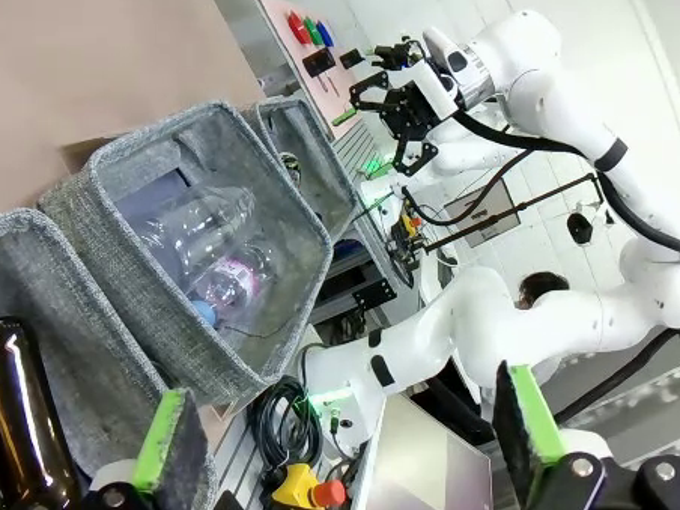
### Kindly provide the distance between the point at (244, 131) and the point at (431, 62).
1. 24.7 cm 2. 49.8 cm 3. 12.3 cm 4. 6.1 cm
1

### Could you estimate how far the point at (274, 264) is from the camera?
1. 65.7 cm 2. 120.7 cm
1

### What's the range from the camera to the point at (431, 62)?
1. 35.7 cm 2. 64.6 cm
2

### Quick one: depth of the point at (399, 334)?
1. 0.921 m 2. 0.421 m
1

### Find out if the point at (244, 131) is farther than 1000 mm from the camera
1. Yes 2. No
2

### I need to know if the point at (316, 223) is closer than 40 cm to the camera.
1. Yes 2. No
2

